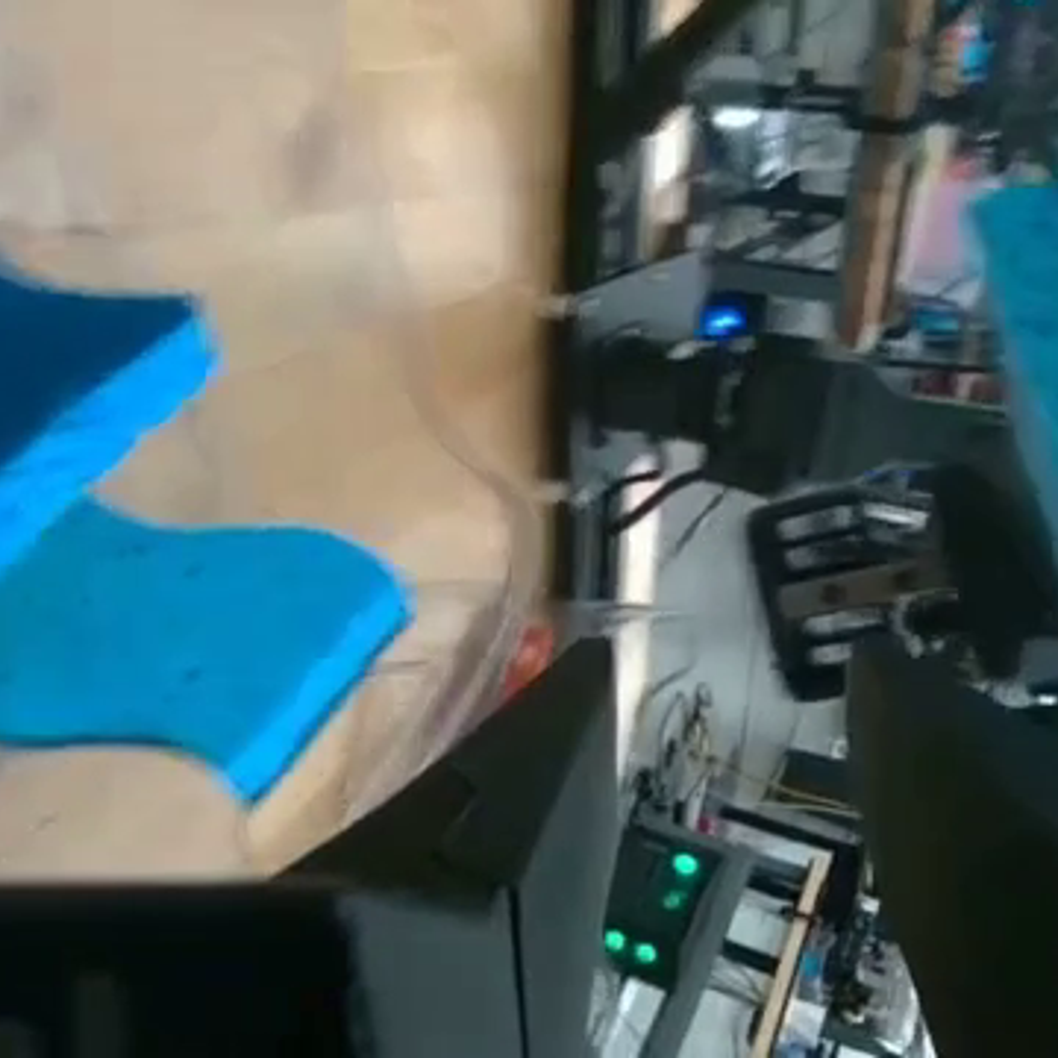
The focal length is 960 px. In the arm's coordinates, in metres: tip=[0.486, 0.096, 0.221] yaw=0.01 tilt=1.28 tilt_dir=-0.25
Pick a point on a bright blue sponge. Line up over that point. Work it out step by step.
Bright blue sponge: pixel (189, 642)
Where the gripper would land: (23, 534)
Offset right in the image ≈ 0.045 m
Offset up in the image ≈ -0.066 m
Image right, in the arm's axes = (cos(yaw), sin(yaw)) = (cos(0.01), sin(0.01)) = (1.000, 0.010)
Image up, in the arm's axes = (-sin(yaw), cos(yaw)) = (-0.010, 1.000)
Move = offset right * image right + offset up * image up = 0.045 * (1.000, 0.010) + (-0.066) * (-0.010, 1.000) = (0.046, -0.066) m
Goal = tip + move = (0.486, 0.096) + (0.046, -0.066) = (0.532, 0.030) m
Length of the move = sqrt(0.046^2 + (-0.066)^2) = 0.080 m
Lined up to begin with (within 0.02 m)? 0.080 >= 0.02, so no
